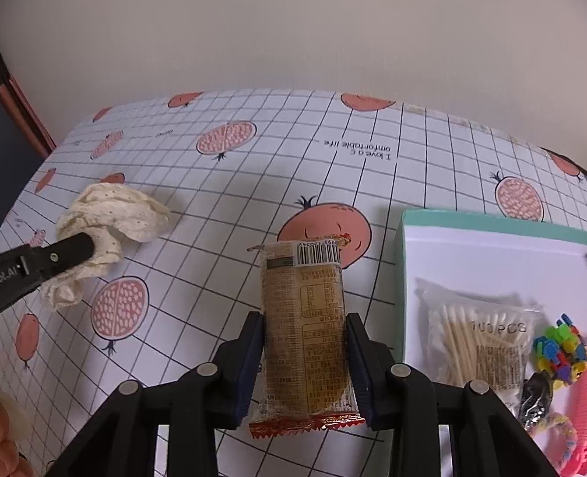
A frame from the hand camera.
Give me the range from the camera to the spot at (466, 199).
about 20.3 cm

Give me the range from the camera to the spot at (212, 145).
about 29.0 cm

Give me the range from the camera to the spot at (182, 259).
about 21.1 cm

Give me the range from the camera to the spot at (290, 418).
about 9.6 cm

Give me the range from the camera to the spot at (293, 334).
about 11.1 cm

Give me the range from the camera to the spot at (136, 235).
about 16.8 cm

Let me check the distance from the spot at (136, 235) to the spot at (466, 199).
about 26.9 cm

